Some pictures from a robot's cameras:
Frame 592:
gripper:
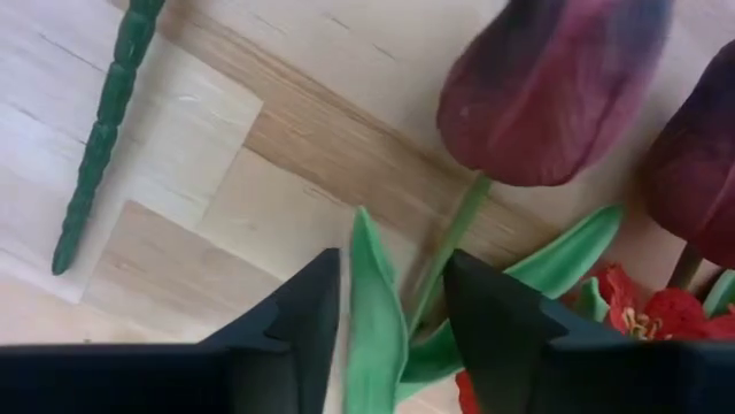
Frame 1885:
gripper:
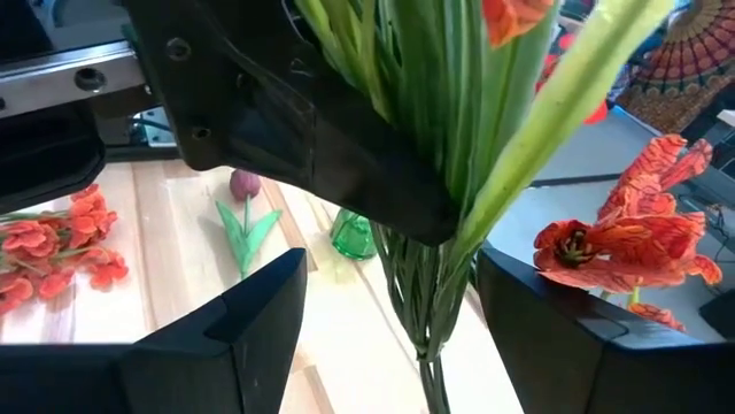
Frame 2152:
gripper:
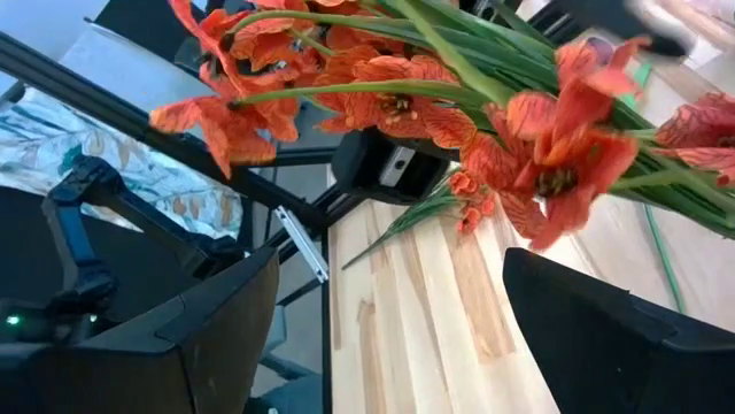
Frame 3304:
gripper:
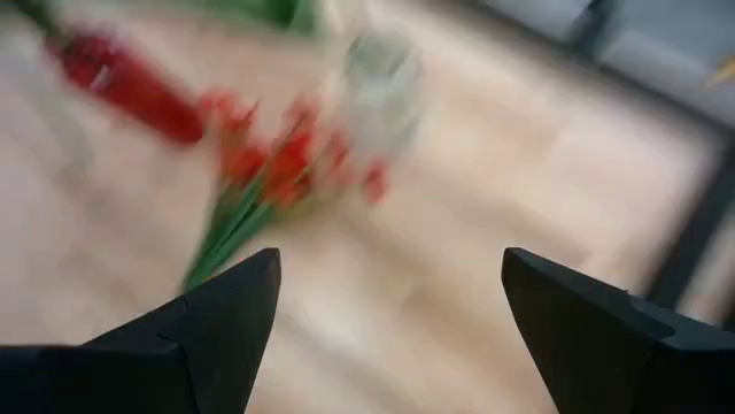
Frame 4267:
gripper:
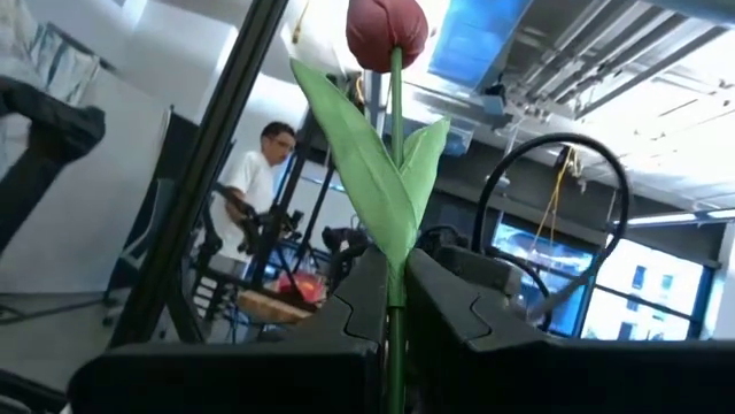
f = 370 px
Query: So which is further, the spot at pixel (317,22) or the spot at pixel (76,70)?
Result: spot at pixel (317,22)
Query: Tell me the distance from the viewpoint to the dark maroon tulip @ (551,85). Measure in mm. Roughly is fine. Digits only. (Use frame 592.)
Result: 67
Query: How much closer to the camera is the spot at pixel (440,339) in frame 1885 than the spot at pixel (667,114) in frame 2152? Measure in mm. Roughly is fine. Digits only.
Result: 249
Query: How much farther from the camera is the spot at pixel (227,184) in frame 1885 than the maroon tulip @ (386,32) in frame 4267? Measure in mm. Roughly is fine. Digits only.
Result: 333
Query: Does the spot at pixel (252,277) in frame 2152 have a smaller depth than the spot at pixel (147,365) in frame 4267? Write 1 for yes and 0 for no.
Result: 0
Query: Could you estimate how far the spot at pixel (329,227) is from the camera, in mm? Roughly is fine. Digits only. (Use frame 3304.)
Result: 329
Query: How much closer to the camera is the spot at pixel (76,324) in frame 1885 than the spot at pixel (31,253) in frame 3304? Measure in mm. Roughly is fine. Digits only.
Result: 49
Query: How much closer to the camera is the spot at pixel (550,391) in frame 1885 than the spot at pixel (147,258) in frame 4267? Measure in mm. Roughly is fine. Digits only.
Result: 408
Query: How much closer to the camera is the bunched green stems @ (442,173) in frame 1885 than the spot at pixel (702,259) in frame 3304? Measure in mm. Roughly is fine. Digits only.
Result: 201
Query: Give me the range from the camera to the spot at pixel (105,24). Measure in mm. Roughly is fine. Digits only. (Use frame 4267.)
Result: 2965
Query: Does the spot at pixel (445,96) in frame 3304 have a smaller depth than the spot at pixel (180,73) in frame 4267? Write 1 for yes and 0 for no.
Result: 1
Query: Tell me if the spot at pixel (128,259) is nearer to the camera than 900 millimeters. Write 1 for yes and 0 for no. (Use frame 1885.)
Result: 1
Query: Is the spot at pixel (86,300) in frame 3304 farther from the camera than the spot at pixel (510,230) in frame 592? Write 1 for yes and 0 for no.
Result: 1
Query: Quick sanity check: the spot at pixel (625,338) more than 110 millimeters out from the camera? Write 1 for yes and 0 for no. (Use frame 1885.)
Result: 0
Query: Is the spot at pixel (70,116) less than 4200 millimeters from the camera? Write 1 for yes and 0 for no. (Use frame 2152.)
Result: 1
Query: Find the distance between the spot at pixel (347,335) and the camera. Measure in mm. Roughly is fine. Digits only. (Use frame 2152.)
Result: 558
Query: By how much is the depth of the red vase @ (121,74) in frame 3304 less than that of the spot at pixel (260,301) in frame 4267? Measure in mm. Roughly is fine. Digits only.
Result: 1344
